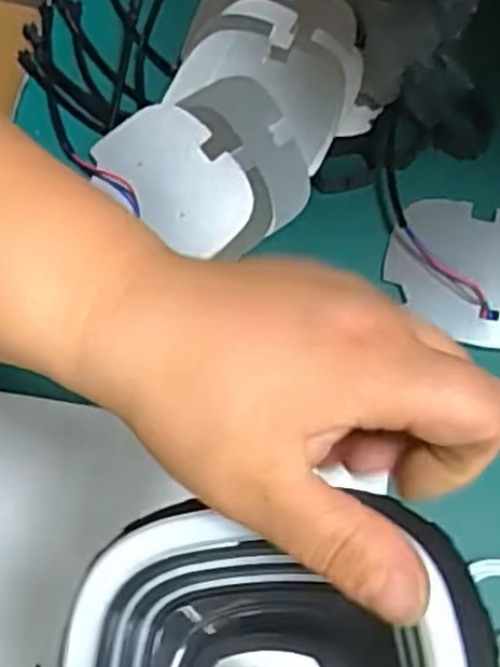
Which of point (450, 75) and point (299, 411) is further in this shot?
point (450, 75)

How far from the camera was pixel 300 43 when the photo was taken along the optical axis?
1.971ft

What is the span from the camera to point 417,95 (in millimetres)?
628

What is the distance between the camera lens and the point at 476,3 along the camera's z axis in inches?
25.16

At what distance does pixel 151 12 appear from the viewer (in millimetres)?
661

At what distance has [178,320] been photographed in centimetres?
22.6

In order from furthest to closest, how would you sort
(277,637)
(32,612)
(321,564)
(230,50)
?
1. (230,50)
2. (32,612)
3. (277,637)
4. (321,564)

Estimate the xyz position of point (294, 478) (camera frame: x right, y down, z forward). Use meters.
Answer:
(0.012, 0.041, 0.216)

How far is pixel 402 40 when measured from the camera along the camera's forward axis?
63.1cm

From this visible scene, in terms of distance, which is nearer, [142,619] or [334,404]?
[334,404]

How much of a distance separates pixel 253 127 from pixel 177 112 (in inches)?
2.32

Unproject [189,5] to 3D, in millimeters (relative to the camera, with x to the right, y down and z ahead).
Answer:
(-51, -264, 665)

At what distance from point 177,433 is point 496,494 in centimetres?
36.0

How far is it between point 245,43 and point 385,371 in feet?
1.458

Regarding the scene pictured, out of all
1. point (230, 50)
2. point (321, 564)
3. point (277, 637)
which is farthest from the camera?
point (230, 50)

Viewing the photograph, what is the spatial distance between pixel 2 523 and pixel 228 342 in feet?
1.104

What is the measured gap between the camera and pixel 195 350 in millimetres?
222

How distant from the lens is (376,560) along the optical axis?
0.209 metres

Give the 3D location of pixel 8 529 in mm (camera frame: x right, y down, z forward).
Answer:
(-159, 129, 492)

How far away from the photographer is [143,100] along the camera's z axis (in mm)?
620

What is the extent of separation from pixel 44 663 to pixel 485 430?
0.352 metres

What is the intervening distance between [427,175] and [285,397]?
43.9 centimetres
